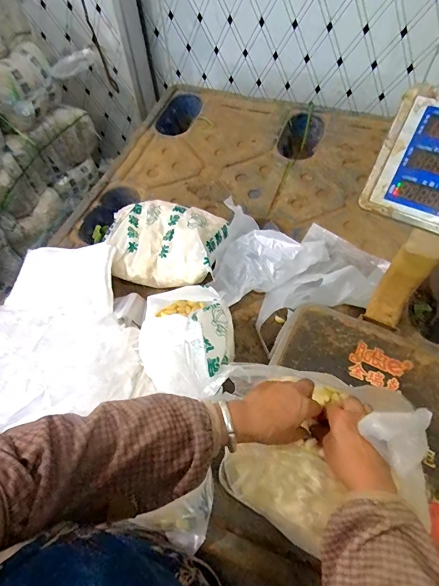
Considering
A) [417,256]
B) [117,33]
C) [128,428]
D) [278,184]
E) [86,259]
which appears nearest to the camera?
[128,428]

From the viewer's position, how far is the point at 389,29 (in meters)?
1.025

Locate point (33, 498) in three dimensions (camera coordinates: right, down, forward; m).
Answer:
(-0.132, 0.145, 0.234)

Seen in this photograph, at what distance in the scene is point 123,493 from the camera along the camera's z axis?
0.296 meters

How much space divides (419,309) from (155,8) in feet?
4.248

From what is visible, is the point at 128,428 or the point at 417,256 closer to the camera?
the point at 128,428

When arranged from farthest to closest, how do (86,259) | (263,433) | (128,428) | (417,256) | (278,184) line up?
(278,184), (86,259), (417,256), (263,433), (128,428)

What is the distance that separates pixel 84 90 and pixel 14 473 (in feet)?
4.860

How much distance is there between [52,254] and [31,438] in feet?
1.964

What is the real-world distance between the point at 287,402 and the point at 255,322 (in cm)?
31.0

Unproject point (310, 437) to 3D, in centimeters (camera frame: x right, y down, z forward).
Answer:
(11.8, 18.8, 43.1)

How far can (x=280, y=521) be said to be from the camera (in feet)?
1.283

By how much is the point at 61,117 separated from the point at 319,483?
4.364 ft

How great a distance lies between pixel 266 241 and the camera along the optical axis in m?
0.719

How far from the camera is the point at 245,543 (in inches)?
19.00

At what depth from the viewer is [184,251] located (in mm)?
668

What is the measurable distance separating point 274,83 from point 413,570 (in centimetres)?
141.2

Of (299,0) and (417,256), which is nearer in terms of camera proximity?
(417,256)

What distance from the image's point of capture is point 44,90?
42.17 inches

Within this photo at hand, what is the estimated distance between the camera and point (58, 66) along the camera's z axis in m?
1.082

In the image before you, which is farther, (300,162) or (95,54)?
(95,54)

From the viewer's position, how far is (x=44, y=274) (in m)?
0.728

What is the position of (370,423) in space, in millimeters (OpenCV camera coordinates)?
(151, 130, 330)
